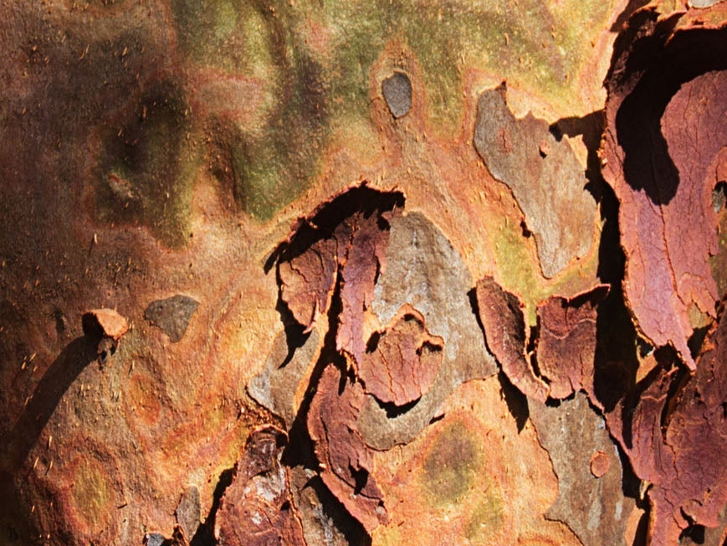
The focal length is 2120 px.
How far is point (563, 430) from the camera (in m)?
0.761
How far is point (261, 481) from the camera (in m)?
0.734
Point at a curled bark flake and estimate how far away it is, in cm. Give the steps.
Location: (680, 158)
Edge pixels: (658, 343), (703, 12)
Apparent span = √((703 − 658)² + (343 − 12)²) = 334 px
Actual span ≈ 12.0 cm
Depth = focal length × actual span / apparent span = 2120 × 12.0 / 334 = 76.2 cm
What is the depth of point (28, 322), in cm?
73.3
